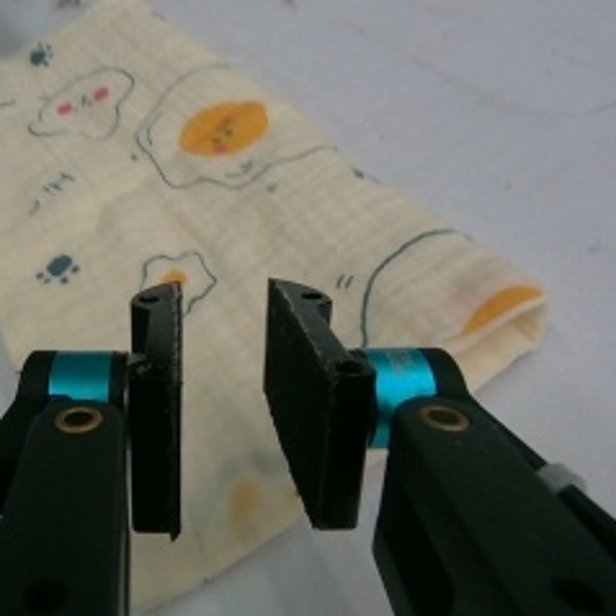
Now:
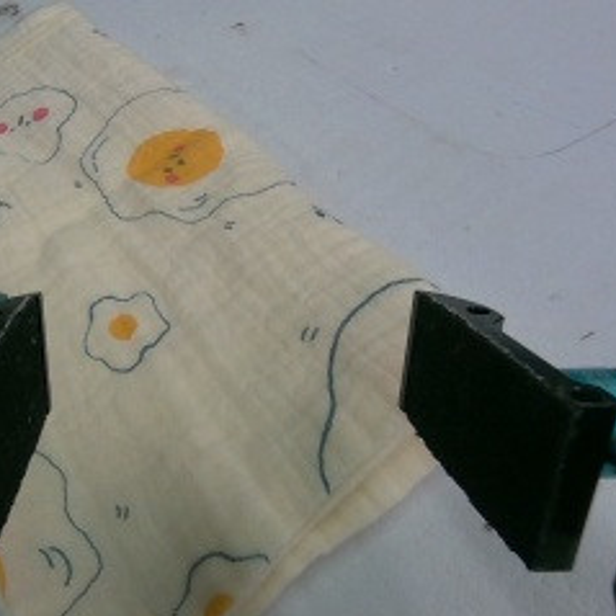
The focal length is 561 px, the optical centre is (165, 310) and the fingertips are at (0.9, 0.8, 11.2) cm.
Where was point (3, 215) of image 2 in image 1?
[67, 186]
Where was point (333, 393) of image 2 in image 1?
[365, 332]
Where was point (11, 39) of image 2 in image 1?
[78, 24]
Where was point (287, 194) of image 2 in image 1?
[327, 157]
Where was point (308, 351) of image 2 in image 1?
[342, 297]
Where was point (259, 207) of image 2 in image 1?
[299, 170]
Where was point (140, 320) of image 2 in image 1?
[189, 276]
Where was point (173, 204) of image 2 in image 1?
[221, 172]
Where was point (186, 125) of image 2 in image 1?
[234, 97]
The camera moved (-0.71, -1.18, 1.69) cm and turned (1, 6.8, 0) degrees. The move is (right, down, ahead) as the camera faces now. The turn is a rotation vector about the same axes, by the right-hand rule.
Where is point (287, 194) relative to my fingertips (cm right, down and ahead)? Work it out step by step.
Same point in image 1: (327, 157)
Lens distortion: small
Without the rotation = (327, 157) rotated by (-1, -6.8, 0) degrees = (256, 171)
Parallax in x = 256 - 287 = -31 px
Pixels from centre = 256 - 165 = 91 px
Depth = (focal length * move right - pixels from centre * move ahead) / parallax = (561 * (-0.71) - 91 * 1.69) / (-31) = (-398.31 - 153.79) / (-31) = -552.1 / (-31) = 17.8 cm
Right of the camera = (x - centre x) * depth / focal length = (287 - 165) * 17.8 / 561 = 3.9 cm
Down from the camera = (y - centre y) * depth / focal length = (194 - 310) * 17.8 / 561 = -3.7 cm
Offset = (right, down, depth) - fingertips = (3.9, -3.7, 17.8) - (0.9, 0.8, 11.2) = (3.0, -4.5, 6.6) cm
Would the fingertips close on that exact spot? no
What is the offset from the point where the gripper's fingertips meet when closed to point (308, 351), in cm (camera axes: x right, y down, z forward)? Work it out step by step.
Same point in image 1: (342, 297)
Lens distortion: small
Without the rotation = (342, 297) rotated by (-1, -6.8, 0) degrees = (271, 307)
Parallax in y = 307 - 351 = -44 px
Pixels from centre = 307 - 310 = -3 px
Depth = (focal length * move down - pixels from centre * move ahead) / parallax = (561 * (-1.18) - (-3) * 1.69) / (-44) = (-661.98 - (-5.07)) / (-44) = -656.91 / (-44) = 14.9 cm
Right of the camera = (x - centre x) * depth / focal length = (308 - 165) * 14.9 / 561 = 3.8 cm
Down from the camera = (y - centre y) * depth / focal length = (351 - 310) * 14.9 / 561 = 1.1 cm
Offset = (right, down, depth) - fingertips = (3.8, 1.1, 14.9) - (0.9, 0.8, 11.2) = (2.9, 0.3, 3.7) cm
Would the fingertips close on that exact spot? no
